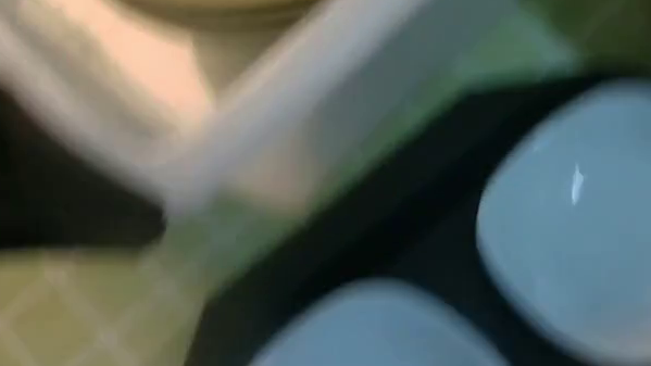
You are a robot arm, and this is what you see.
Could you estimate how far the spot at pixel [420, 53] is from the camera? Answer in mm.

478 mm.

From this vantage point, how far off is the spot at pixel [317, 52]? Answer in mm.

380 mm.

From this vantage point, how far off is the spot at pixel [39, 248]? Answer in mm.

338 mm.

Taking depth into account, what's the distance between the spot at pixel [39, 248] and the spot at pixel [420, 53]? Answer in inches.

8.4 in.

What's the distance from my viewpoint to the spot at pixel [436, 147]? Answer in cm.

49.0 cm.

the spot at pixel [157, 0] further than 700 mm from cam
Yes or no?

No.

